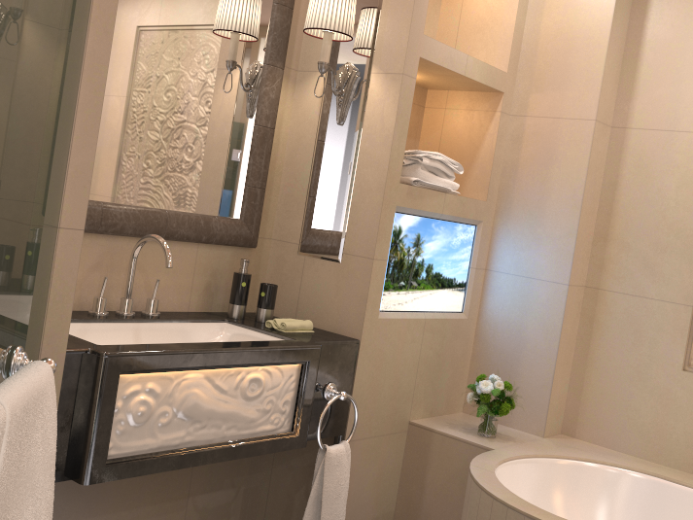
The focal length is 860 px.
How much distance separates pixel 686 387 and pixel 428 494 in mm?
1028

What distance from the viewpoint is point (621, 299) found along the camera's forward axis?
333 centimetres

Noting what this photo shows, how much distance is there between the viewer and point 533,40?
11.4 ft

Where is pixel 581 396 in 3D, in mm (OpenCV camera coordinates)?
(930, 537, 3411)

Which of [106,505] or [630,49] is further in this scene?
[630,49]

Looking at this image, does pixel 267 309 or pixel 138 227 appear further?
pixel 267 309

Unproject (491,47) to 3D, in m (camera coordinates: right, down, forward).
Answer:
(0.59, -0.87, 3.49)

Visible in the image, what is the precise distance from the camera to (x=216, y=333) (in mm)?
2937

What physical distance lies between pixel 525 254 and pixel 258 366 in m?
1.35

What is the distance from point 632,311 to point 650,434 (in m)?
0.46

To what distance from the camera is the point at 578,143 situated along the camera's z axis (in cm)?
331

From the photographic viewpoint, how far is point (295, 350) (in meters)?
2.64

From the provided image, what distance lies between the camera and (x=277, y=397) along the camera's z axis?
2656 millimetres

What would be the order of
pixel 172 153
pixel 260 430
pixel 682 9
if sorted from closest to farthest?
pixel 260 430, pixel 172 153, pixel 682 9

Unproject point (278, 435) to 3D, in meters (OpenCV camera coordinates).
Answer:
(-0.21, 0.54, 2.66)

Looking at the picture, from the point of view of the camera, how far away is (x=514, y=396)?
3431 millimetres

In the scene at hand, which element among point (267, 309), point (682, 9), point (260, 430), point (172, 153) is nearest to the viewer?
point (260, 430)

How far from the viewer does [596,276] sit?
11.1 ft

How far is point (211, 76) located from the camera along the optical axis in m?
2.89

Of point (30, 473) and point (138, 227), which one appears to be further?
point (138, 227)

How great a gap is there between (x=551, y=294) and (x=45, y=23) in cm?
206

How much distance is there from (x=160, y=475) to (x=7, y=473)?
164cm

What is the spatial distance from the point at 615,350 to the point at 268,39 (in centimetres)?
176
